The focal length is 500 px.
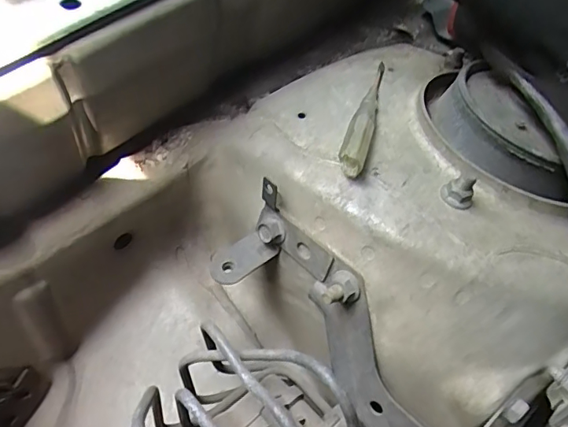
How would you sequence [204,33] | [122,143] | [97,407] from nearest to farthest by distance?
[204,33], [122,143], [97,407]

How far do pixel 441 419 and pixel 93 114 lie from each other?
0.23 m

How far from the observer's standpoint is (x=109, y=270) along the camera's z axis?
291mm

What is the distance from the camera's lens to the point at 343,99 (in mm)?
299

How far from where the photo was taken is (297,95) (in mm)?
305

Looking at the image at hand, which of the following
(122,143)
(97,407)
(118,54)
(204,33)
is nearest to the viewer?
(118,54)

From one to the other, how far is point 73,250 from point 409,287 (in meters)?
0.17

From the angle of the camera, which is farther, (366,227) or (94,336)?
(94,336)

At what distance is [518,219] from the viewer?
254 mm

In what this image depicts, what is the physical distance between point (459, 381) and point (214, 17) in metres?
0.22

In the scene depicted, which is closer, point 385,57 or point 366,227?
point 366,227

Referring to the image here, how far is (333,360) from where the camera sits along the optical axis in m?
0.27

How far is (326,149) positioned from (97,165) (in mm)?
125

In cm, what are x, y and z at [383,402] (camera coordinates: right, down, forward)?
(5.1, 9.7, 25.7)

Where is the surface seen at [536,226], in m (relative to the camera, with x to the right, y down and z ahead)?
(0.128, 0.007, 0.253)

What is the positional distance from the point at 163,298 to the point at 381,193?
15.8 cm

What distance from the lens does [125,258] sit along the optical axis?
0.29m

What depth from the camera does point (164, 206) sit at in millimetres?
288

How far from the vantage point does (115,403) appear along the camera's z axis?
0.31m

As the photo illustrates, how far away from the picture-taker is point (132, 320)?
31.7cm

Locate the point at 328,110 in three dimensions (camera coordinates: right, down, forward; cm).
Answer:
(2.6, -6.0, 29.1)

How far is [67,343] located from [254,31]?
0.22 m

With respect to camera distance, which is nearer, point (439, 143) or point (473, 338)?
point (473, 338)
